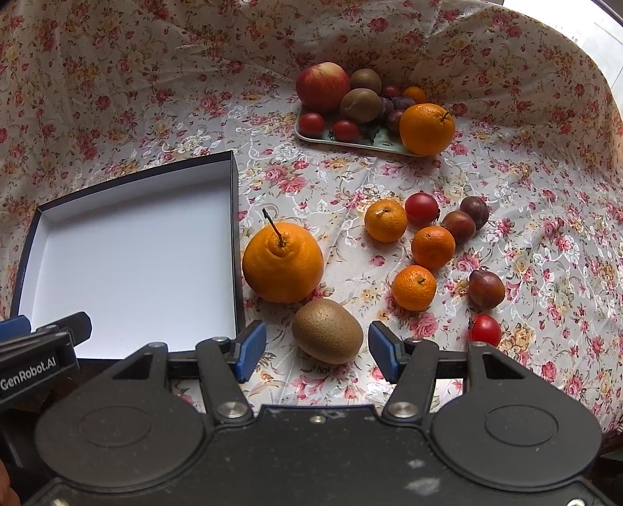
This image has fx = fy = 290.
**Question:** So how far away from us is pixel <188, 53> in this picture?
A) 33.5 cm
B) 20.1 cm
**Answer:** A

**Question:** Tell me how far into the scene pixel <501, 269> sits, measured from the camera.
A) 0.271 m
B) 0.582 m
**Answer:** A

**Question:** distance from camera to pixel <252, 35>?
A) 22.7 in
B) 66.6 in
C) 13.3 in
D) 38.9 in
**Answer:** C

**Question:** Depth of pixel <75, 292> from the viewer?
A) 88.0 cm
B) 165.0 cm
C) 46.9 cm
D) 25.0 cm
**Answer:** D

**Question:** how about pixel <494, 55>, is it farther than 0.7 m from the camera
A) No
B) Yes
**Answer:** A

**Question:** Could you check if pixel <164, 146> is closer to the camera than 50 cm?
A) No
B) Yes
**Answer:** B

